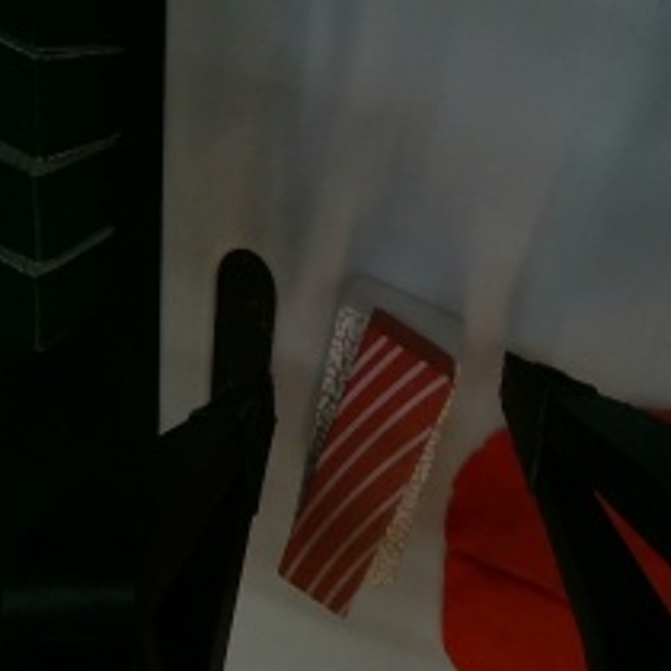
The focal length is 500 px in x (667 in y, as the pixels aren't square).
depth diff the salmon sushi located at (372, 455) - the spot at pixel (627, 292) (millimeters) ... 25
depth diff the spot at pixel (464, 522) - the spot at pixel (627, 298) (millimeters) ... 36
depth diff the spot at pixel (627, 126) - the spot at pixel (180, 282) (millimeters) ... -57
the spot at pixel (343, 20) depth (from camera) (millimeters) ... 129
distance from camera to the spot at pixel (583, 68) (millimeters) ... 114
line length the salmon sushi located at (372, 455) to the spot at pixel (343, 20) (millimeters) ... 91
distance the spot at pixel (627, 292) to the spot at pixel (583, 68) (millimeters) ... 44
